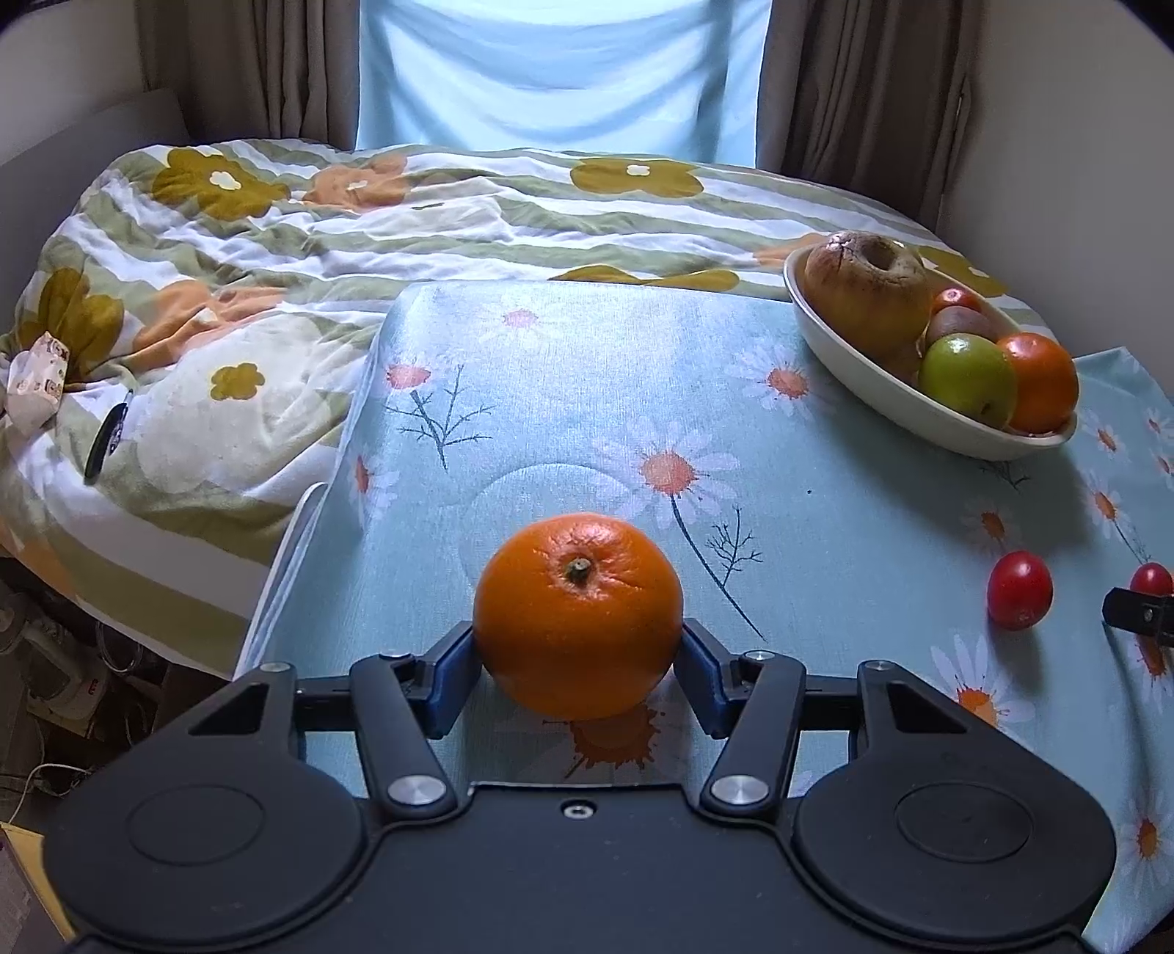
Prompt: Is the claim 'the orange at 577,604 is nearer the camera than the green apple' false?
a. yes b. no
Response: b

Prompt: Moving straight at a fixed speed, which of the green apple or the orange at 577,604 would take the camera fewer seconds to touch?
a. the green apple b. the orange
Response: b

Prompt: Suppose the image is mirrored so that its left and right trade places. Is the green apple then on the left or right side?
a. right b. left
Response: b

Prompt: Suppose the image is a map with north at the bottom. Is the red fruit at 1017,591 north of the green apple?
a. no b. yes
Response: b

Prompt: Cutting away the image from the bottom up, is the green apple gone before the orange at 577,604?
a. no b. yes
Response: a

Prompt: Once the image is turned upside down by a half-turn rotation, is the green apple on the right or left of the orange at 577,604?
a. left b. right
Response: a

